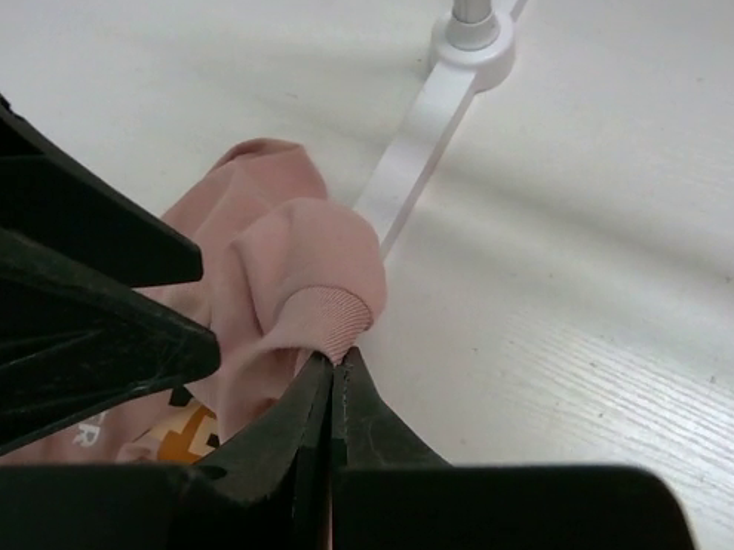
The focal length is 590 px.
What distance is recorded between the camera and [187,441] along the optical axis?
30.1 centimetres

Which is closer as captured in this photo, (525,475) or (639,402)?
(525,475)

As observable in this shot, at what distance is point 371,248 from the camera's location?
21.4 centimetres

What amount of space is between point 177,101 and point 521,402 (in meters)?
0.355

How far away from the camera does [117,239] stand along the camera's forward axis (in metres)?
0.203

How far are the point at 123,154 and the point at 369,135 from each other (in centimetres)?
20.2

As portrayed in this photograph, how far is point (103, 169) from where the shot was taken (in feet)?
1.525

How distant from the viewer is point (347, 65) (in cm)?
45.2

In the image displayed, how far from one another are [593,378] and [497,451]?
0.067 metres

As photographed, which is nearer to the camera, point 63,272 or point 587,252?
point 63,272

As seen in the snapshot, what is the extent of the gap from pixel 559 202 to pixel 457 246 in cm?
7.0

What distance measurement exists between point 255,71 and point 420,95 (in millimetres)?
151

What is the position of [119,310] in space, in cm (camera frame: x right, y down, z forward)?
(-6.4, 0.9, 14.9)

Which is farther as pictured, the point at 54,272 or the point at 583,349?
the point at 583,349

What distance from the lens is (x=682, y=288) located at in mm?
333

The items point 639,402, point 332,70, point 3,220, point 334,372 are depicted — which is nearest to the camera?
point 334,372

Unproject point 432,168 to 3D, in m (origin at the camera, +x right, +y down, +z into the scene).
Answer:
(0.043, -0.071, 0.391)

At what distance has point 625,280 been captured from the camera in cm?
34.1

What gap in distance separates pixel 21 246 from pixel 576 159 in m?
0.332

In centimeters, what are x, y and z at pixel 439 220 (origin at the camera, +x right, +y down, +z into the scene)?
(4.7, -3.5, 38.2)

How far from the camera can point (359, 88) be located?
0.440 metres

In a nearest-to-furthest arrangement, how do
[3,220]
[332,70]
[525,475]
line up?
[525,475] → [3,220] → [332,70]

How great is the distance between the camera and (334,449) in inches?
3.31
